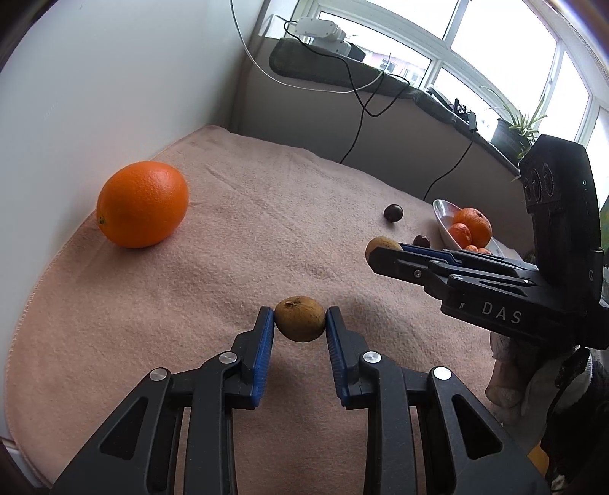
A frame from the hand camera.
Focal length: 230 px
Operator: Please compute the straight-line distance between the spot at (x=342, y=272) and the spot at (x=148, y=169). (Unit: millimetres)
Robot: 172
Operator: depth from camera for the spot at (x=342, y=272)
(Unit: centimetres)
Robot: 19.6
